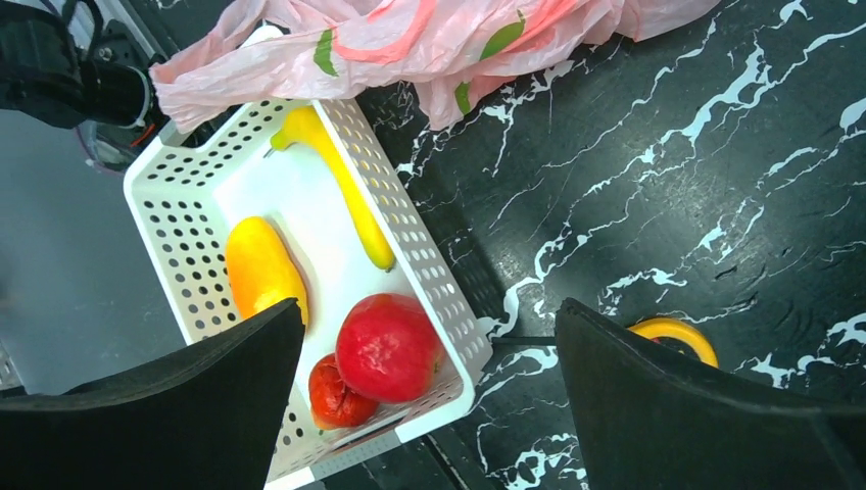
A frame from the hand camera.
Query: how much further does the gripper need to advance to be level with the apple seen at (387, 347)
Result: 0.058 meters more.
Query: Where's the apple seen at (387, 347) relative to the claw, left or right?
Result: Left for the apple seen at (387, 347).
